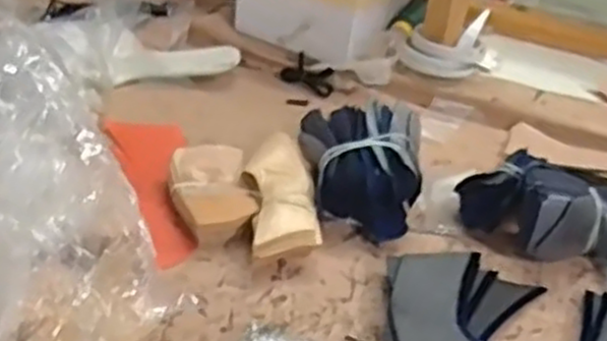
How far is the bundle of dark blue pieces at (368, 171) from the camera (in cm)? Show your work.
Edges: (374, 101), (374, 243)
Physical size: about 13.2 cm
Size in pixels = 243 - 101 = 142 px
Focal length: about 790 px
Depth = focal length * physical size / size in pixels = 790 * 13.2 / 142 = 73.4 cm
